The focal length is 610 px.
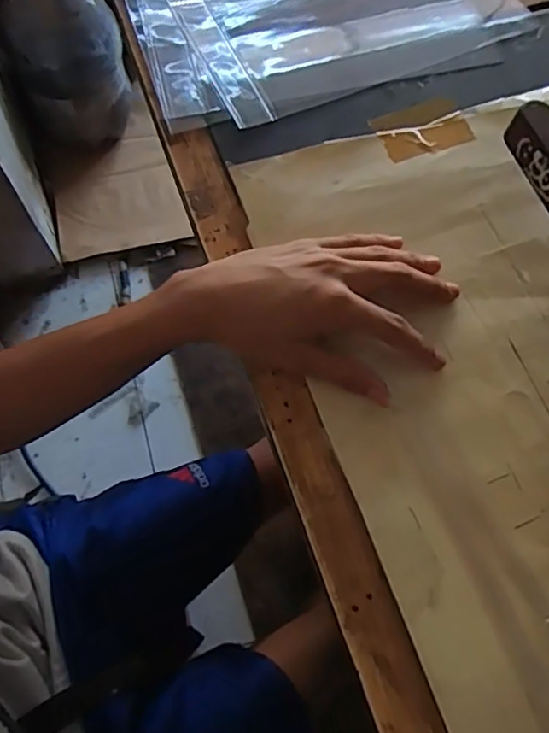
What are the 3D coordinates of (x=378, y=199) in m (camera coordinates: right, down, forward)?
(0.076, -0.121, 0.436)

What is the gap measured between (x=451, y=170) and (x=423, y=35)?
0.147 meters

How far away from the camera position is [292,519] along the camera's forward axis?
112.1 cm

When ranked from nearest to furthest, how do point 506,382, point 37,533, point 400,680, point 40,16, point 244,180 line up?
point 400,680, point 506,382, point 244,180, point 37,533, point 40,16

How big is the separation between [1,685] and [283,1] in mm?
606

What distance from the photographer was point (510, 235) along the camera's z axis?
16.94 inches

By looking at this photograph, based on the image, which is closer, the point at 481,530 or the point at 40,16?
the point at 481,530

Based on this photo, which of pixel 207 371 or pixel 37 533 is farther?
pixel 207 371

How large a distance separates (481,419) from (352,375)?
8.6 cm

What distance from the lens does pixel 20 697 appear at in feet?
1.546

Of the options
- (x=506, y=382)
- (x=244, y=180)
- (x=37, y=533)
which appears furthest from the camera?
(x=37, y=533)

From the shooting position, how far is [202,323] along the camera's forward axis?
1.224 ft

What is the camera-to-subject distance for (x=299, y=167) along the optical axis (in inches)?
17.20

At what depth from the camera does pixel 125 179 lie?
1.471 m

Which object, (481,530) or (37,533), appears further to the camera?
(37,533)

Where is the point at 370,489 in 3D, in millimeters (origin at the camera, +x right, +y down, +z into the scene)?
(56, 71, 364)

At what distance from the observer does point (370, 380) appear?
0.373 metres

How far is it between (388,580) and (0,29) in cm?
137.1

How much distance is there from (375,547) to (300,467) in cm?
6.2

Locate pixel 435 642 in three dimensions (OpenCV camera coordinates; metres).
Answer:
(0.086, 0.147, 0.341)

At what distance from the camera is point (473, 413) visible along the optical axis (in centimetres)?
38.4

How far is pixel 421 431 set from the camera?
37.6 centimetres

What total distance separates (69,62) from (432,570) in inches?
49.09
